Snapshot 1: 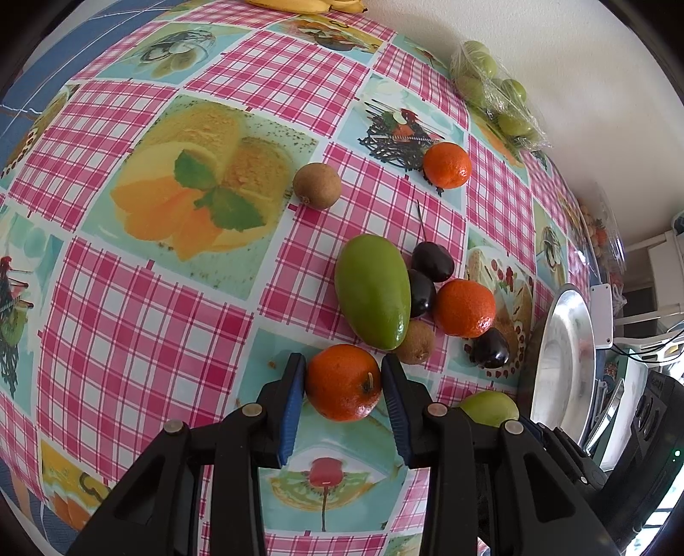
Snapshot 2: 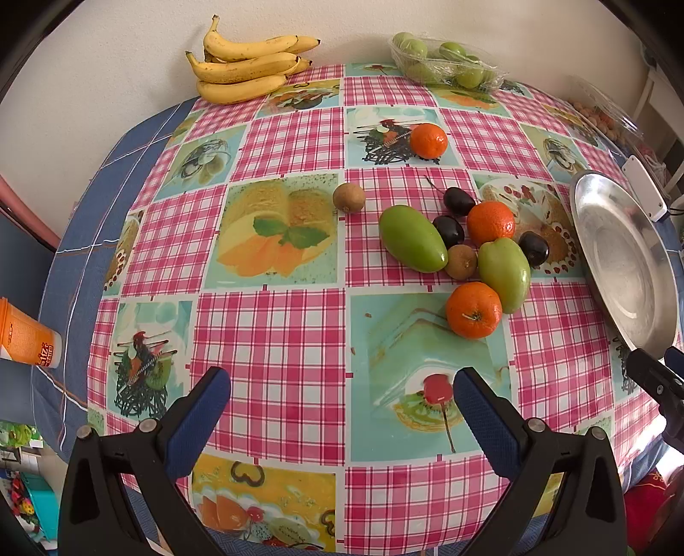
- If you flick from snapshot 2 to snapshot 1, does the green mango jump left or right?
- left
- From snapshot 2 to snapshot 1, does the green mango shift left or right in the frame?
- left
